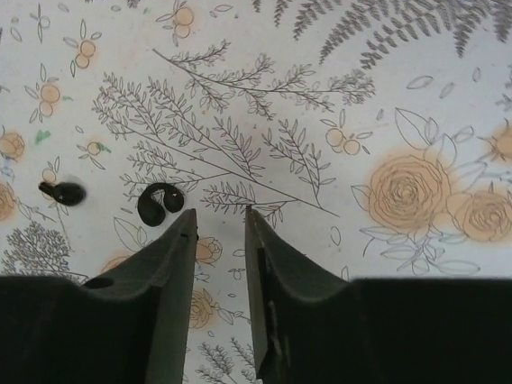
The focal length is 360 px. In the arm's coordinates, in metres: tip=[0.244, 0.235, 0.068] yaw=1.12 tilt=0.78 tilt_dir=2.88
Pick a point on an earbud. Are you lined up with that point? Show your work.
Earbud: pixel (150, 210)
Spot straight below the gripper: (239, 194)
Offset right in the image ≈ -0.052 m
Offset up in the image ≈ -0.011 m
Image right, in the arm's axes = (cos(yaw), sin(yaw)) = (cos(1.12), sin(1.12)) = (0.436, 0.900)
Image up, in the arm's axes = (-sin(yaw), cos(yaw)) = (-0.900, 0.436)
Move = offset right * image right + offset up * image up = -0.052 * (0.436, 0.900) + (-0.011) * (-0.900, 0.436) = (-0.013, -0.052) m
New position = tip + move = (0.244, 0.235) + (-0.013, -0.052) = (0.231, 0.183) m
Length of the move = sqrt((-0.013)^2 + (-0.052)^2) = 0.054 m
Lined up (within 0.02 m)? 0.054 >= 0.02, so no
